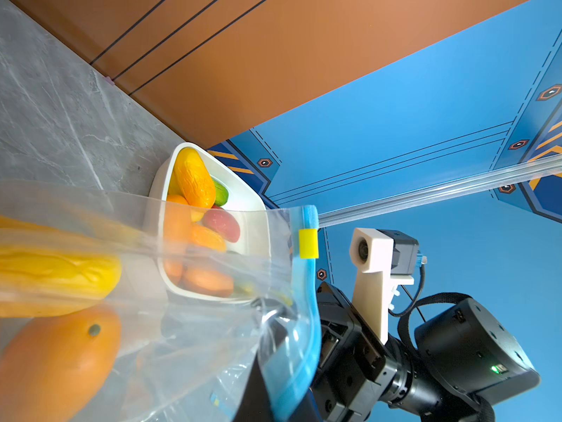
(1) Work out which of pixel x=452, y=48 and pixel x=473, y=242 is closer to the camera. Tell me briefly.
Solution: Pixel x=452, y=48, by the look of it.
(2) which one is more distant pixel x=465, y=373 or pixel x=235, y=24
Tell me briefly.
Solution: That would be pixel x=235, y=24.
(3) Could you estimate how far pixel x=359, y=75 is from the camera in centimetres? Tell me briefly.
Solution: Pixel x=359, y=75 sits about 47.3 cm away.
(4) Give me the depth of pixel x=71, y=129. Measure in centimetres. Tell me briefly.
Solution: Roughly 34.9 cm.
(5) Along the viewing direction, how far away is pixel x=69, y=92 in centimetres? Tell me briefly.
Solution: Around 35.5 cm.
